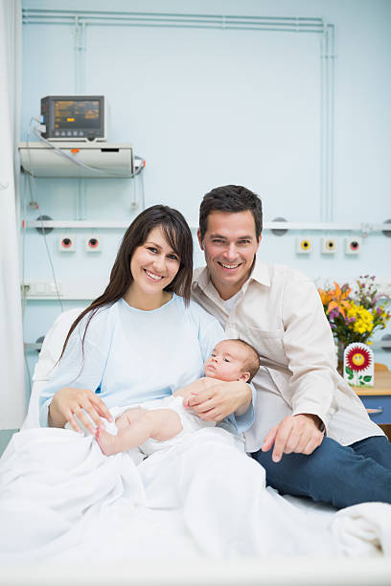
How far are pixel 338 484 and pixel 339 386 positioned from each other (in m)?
0.55

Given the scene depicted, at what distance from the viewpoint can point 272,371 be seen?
175cm

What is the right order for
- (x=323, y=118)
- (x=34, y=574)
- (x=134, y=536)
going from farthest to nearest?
(x=323, y=118), (x=134, y=536), (x=34, y=574)

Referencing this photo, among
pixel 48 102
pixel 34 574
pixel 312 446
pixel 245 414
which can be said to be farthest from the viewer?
pixel 48 102

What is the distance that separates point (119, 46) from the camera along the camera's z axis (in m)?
2.82

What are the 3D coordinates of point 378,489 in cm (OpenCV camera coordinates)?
(49, 52, 118)

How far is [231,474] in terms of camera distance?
1.03 meters

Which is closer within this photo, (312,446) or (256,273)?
(312,446)

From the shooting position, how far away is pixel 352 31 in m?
2.94

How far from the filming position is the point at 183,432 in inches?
53.7

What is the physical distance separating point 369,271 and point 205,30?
1.89m

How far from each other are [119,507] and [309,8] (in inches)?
123

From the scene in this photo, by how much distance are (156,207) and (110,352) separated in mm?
540

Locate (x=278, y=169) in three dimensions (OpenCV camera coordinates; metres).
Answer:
(0.54, -0.81, 2.92)

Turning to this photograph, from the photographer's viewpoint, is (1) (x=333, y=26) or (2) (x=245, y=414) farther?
(1) (x=333, y=26)

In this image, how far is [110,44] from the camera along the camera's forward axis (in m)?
2.81

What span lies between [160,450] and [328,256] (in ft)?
6.55

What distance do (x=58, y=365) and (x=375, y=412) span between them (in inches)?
63.3

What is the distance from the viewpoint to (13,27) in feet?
8.49

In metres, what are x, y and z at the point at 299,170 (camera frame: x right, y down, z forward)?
(0.69, -0.81, 2.93)

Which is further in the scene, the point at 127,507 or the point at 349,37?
the point at 349,37

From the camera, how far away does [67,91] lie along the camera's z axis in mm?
2816

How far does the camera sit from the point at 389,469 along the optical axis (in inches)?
53.8
